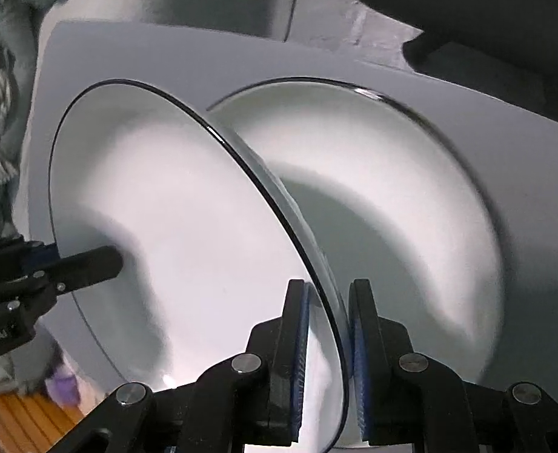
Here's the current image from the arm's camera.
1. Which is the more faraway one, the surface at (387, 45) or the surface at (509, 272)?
the surface at (387, 45)
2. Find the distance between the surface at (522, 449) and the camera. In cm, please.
4.7 cm
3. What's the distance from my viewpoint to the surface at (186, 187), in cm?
14.5 cm
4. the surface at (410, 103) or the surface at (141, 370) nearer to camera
the surface at (410, 103)
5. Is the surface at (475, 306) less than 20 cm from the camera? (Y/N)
Y
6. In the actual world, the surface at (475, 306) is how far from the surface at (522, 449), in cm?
9.4 cm
